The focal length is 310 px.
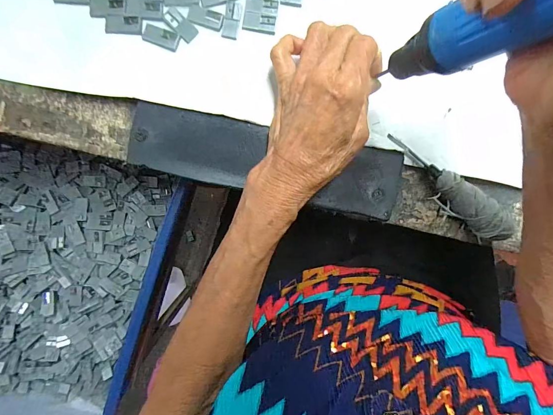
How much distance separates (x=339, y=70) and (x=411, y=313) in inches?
7.76

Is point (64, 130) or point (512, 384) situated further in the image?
point (64, 130)

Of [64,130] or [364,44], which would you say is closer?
[364,44]

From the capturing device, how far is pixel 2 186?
1.286ft

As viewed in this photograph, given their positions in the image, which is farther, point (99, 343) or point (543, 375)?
point (99, 343)

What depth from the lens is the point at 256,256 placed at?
0.21m

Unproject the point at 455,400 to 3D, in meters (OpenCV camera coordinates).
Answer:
(0.105, 0.112, 0.183)

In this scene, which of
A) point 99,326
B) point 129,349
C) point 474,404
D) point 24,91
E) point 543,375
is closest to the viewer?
point 474,404

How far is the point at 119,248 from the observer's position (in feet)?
1.30

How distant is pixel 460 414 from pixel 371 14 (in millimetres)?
288

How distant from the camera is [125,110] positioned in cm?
24.6

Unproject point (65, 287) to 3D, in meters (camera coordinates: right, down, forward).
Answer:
(-0.258, 0.098, 0.391)

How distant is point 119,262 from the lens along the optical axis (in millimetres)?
397

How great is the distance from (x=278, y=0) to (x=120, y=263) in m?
0.34

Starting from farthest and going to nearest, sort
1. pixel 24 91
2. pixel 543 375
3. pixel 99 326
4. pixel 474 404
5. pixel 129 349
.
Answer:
1. pixel 99 326
2. pixel 129 349
3. pixel 24 91
4. pixel 543 375
5. pixel 474 404

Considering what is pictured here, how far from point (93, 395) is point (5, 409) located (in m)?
0.10

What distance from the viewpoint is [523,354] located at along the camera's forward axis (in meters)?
0.23

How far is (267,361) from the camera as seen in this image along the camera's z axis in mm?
227

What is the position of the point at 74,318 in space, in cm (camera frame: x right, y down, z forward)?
(-25.2, 13.8, 40.1)

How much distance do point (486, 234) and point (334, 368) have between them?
0.16 meters

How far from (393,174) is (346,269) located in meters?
0.14

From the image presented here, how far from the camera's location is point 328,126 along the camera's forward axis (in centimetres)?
18.8

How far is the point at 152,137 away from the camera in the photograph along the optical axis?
23.5 centimetres
